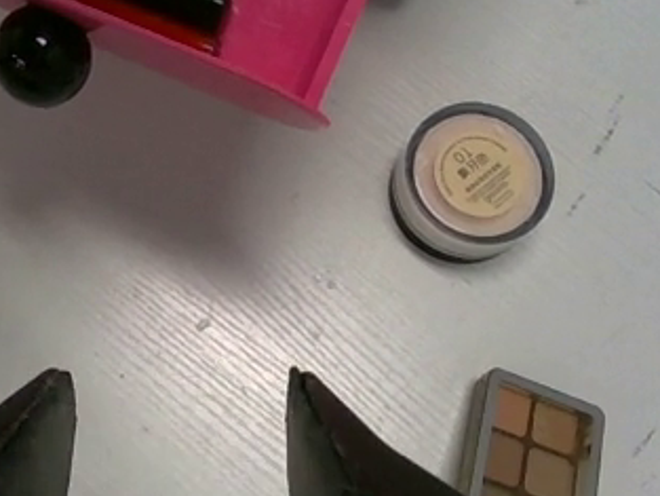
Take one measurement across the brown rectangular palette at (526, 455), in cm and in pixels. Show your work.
True span: about 5.2 cm
Edge pixels: (467, 444), (597, 470)
Span in pixels = sqrt((597 - 467)^2 + (470 - 444)^2) = 133 px
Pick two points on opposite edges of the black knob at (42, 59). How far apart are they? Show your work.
True span: about 3.0 cm
Edge pixels: (42, 7), (42, 106)
Span in pixels = 106 - 7 = 99 px
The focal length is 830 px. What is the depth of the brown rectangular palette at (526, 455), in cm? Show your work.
Distance from the camera = focal length * true span / span in pixels = 830 * 5.2 / 133 = 32.5 cm
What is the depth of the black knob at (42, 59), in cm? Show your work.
Distance from the camera = focal length * true span / span in pixels = 830 * 3.0 / 99 = 25.2 cm
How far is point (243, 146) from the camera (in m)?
0.361
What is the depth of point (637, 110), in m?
0.372
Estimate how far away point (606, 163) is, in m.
0.366
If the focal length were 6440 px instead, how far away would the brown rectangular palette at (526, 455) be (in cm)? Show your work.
Distance from the camera = focal length * true span / span in pixels = 6440 * 5.2 / 133 = 251.8 cm
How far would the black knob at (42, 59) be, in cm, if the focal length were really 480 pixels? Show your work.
Distance from the camera = focal length * true span / span in pixels = 480 * 3.0 / 99 = 14.5 cm
